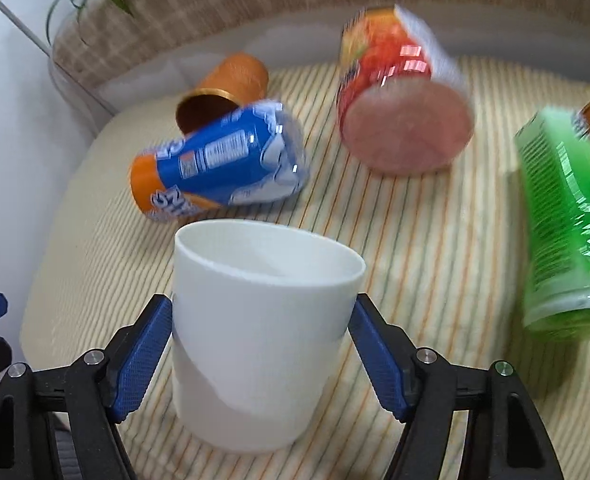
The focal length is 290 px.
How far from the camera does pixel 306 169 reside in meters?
0.188

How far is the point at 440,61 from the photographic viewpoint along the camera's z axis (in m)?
0.117

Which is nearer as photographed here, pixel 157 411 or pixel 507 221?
pixel 507 221

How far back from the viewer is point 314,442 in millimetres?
136

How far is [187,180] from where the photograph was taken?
0.177 meters

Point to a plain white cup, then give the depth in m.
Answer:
(262, 333), 0.083 m

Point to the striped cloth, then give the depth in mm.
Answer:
(432, 286), 150 mm

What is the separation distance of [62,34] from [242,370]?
0.523 m

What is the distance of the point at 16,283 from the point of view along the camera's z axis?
32.1 centimetres

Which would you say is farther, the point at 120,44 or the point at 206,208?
the point at 120,44

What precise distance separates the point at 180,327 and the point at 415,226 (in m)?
0.140

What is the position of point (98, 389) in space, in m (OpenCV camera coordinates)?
(-0.050, 0.041, 0.057)

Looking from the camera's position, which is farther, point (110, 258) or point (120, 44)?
point (120, 44)

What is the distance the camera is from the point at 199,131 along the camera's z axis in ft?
0.591

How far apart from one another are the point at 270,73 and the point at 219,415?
314mm

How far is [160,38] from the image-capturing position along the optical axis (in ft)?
0.886

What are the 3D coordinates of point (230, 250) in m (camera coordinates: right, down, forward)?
(-0.028, 0.005, 0.125)

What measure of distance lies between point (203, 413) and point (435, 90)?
0.175 m

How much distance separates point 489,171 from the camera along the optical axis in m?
0.160
